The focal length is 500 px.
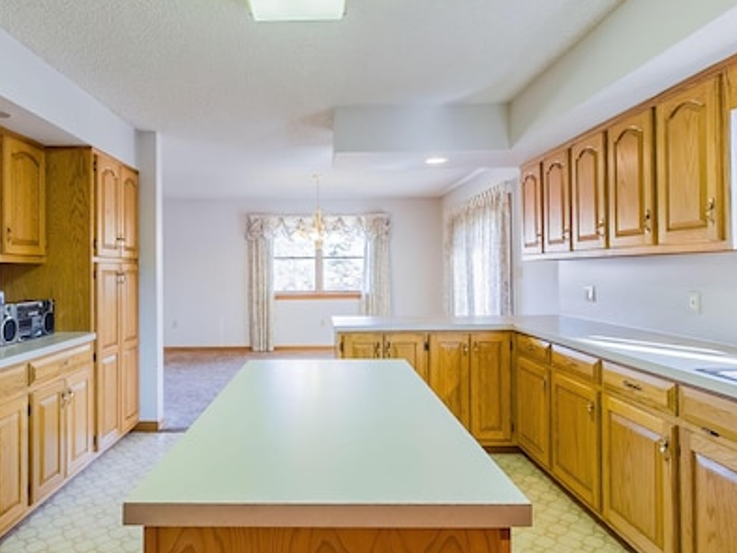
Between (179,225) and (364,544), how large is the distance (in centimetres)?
711

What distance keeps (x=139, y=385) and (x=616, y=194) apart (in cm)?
355

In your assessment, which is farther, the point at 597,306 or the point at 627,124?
the point at 597,306

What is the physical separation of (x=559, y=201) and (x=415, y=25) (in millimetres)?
1672

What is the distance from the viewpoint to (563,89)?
108 inches

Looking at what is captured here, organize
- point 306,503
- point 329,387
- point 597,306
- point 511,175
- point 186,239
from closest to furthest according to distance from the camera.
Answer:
point 306,503
point 329,387
point 597,306
point 511,175
point 186,239

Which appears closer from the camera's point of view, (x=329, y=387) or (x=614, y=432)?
(x=329, y=387)

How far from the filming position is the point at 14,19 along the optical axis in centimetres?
201

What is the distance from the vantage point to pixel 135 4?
1961 mm

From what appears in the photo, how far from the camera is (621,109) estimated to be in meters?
2.65

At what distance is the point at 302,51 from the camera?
245 cm

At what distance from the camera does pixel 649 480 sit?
2.14 metres

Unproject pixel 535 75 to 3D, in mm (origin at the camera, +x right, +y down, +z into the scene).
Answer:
(957, -1175, 2993)

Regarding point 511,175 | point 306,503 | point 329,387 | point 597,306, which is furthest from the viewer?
point 511,175

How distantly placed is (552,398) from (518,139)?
5.41 feet

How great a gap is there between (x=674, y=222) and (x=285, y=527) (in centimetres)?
221

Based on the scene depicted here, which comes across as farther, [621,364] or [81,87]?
[81,87]

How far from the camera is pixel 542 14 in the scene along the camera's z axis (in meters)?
2.27

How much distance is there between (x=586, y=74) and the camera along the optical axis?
2.51 metres

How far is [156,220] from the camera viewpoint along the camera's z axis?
150 inches

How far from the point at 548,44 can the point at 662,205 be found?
3.16 ft

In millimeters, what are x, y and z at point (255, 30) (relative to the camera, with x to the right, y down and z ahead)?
(-526, -1136, 2228)

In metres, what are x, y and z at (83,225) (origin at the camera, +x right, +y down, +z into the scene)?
(-1.87, -0.33, 3.08)
